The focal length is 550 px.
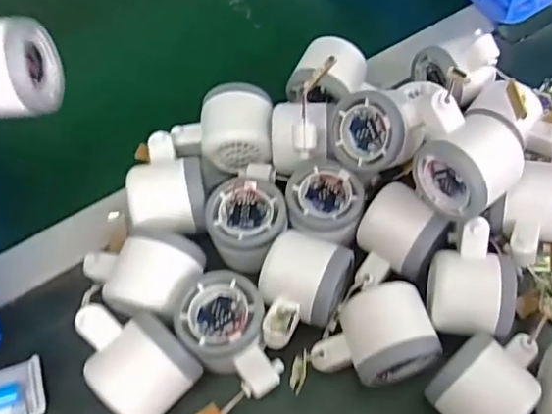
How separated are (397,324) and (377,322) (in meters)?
0.013

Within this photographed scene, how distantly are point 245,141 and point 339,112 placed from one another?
0.081 metres

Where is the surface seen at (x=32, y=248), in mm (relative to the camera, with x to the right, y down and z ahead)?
(-193, 34, 463)

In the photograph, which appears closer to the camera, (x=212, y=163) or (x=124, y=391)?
(x=124, y=391)

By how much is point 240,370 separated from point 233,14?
374 mm

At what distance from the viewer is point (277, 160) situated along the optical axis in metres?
0.444

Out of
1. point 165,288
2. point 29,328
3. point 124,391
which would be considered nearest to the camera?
point 124,391

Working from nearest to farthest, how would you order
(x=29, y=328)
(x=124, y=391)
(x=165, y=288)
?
(x=124, y=391)
(x=165, y=288)
(x=29, y=328)

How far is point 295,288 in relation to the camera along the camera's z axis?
1.216ft

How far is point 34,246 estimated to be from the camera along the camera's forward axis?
0.464m

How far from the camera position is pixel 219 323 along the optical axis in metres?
0.367

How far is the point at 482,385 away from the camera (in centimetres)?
32.4

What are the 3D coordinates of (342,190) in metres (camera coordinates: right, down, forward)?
(0.051, -0.012, 0.409)

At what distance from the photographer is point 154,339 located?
1.176 ft

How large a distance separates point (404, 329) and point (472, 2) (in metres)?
0.366

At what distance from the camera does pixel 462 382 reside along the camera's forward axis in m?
0.330

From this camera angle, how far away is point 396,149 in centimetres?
38.6

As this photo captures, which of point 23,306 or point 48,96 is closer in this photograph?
point 48,96

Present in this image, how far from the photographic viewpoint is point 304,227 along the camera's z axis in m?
0.393

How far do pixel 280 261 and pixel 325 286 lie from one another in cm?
3.5

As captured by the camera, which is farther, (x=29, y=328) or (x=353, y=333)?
(x=29, y=328)

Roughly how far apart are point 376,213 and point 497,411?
154mm

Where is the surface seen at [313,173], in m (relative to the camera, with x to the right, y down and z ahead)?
(0.029, -0.025, 0.416)
